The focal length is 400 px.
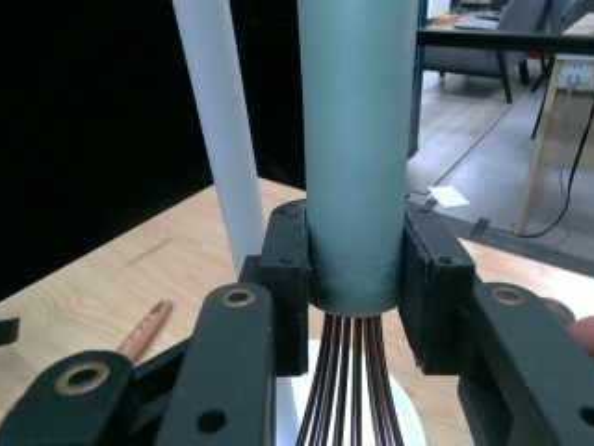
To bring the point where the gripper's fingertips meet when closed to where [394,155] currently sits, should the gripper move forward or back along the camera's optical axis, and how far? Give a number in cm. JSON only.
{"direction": "back", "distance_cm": 2.8}

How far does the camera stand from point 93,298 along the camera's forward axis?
503 millimetres

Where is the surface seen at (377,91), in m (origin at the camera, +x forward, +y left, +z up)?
(0.079, -0.016, 0.026)

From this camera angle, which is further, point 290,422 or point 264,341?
point 290,422

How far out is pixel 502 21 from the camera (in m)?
2.786

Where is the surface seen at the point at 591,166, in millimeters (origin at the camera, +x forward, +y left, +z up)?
(1311, -1016, 196)

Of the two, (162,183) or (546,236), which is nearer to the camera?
(162,183)

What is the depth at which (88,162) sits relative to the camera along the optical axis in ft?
3.935

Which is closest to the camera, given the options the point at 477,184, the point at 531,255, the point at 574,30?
the point at 574,30

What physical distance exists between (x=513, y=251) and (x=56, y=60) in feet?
5.273

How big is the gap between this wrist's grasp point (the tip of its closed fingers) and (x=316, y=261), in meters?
0.022

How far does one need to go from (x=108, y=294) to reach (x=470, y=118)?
9.124 feet

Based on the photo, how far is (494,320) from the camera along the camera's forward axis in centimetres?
6.3

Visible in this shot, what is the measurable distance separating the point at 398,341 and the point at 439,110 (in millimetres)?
2860

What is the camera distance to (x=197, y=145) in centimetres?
148.7

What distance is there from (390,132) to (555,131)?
5.113ft

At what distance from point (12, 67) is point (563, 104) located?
1.576 m

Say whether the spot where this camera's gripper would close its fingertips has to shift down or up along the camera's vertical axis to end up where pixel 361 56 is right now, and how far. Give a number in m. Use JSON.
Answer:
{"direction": "up", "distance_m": 0.038}

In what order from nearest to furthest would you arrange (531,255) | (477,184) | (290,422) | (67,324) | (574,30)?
1. (290,422)
2. (67,324)
3. (574,30)
4. (531,255)
5. (477,184)

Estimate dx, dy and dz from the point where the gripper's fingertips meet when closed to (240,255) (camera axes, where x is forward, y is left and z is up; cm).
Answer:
(8.8, 4.5, -0.9)

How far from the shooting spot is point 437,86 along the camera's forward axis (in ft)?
11.259

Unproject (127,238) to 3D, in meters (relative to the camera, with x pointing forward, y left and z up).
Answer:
(0.607, 0.246, -0.023)

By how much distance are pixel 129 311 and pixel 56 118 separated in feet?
2.774

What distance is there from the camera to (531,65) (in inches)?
124.87

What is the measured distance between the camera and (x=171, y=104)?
1.354 metres

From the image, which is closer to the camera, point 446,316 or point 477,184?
point 446,316

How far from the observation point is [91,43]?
1103 mm
